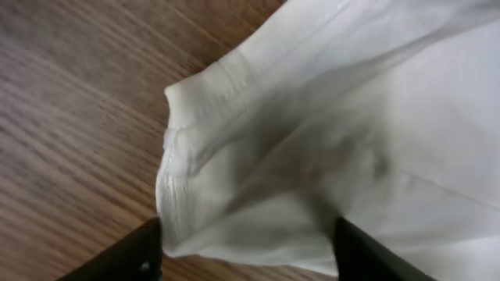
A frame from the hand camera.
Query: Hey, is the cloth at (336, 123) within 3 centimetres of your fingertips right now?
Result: No
